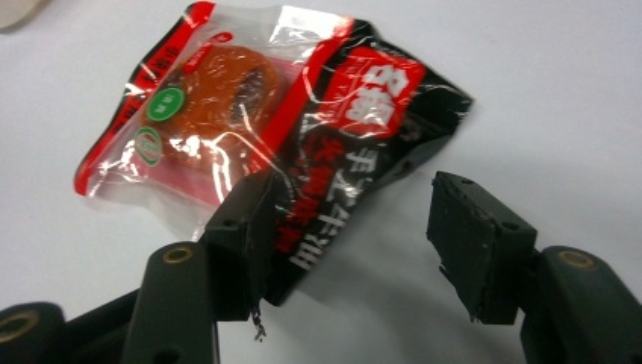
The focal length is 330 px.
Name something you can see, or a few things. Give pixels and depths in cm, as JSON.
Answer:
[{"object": "packet", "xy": [258, 120], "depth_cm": 12.8}]

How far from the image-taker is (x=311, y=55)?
0.139m

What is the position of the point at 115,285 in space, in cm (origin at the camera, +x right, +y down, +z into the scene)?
(-8.4, 4.3, 13.4)

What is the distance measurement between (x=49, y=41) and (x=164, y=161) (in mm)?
166

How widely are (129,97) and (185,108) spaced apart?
0.051m

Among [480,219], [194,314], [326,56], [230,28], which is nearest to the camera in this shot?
[194,314]

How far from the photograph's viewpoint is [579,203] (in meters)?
0.111

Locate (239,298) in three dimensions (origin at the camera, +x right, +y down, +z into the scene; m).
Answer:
(-0.018, 0.025, 0.072)

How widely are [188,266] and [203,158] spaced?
0.239ft

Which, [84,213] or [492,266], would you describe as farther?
[84,213]

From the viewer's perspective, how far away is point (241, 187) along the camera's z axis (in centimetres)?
8.8

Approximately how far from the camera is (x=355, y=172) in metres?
0.113

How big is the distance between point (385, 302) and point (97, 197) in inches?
5.41

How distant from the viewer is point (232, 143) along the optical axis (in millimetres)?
127

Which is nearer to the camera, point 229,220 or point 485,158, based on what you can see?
point 229,220

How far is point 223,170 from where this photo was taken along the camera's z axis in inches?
4.95

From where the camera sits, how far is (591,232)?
0.351 feet

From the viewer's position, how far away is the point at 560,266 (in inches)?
2.42
